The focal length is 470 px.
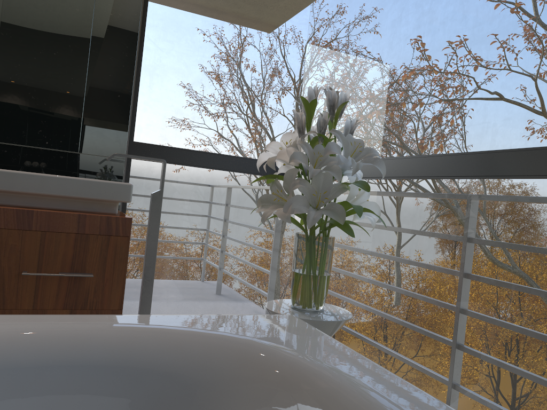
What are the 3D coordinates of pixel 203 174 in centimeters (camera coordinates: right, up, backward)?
(-76, 28, -515)

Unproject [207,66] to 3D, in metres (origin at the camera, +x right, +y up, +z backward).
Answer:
(-0.73, 1.48, -5.23)

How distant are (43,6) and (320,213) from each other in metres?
1.77

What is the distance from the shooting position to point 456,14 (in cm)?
373

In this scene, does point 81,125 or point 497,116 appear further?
point 497,116

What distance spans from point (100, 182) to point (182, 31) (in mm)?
3486

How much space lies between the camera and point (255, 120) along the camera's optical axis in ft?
64.3

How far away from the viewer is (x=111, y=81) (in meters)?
2.43

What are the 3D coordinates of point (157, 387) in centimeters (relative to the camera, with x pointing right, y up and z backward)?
(-26, -42, -105)

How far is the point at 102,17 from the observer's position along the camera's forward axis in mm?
2403

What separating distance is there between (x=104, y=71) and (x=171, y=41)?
109 inches

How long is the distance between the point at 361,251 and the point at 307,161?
496cm

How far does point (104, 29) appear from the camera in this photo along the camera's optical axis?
241cm

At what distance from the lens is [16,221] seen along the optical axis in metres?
1.87

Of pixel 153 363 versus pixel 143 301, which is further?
pixel 143 301

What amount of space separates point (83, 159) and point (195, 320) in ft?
4.79

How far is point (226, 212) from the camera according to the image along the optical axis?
856 centimetres

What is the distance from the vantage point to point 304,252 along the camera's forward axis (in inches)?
62.8

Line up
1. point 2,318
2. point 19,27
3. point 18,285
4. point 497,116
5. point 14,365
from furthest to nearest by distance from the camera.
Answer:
point 497,116
point 19,27
point 18,285
point 2,318
point 14,365

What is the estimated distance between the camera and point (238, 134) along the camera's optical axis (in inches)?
210

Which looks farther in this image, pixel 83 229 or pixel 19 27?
pixel 19 27

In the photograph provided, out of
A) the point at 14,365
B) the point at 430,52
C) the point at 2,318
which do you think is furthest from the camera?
the point at 430,52

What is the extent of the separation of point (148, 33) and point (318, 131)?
395cm
